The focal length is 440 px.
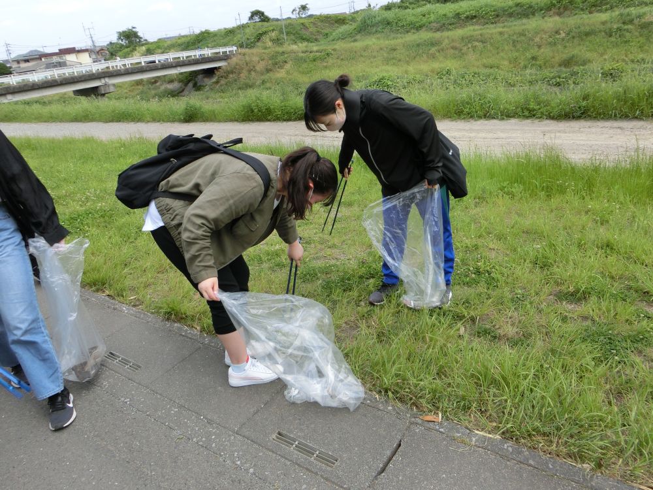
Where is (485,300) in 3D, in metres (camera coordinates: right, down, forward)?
(1.05, 0.36, 2.91)

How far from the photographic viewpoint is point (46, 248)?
7.51 feet

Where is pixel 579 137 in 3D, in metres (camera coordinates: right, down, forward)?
(4.98, -2.11, 8.69)

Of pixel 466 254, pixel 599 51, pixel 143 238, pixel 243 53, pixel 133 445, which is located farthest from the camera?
pixel 243 53

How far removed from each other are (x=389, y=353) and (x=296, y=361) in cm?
52

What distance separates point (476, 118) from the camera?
36.9ft

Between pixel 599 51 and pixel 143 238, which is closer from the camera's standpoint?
pixel 143 238

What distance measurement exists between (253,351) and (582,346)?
1742mm

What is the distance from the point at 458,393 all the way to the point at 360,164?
4.88m

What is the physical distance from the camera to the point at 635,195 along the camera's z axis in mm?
4227

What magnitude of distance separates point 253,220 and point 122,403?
123cm

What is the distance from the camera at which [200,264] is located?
1891mm

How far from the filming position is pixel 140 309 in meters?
3.29

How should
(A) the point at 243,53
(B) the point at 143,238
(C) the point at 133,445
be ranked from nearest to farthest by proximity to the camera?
(C) the point at 133,445 < (B) the point at 143,238 < (A) the point at 243,53

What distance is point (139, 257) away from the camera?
162 inches

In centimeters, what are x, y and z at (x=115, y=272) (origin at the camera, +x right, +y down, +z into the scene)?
(-178, 24, 374)

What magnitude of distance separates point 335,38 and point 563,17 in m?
17.6

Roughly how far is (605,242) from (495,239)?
0.79 metres

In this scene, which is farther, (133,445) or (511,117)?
(511,117)

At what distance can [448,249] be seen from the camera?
9.68 ft

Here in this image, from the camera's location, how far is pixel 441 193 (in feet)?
9.05

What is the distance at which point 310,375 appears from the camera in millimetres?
2240

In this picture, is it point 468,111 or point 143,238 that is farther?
point 468,111
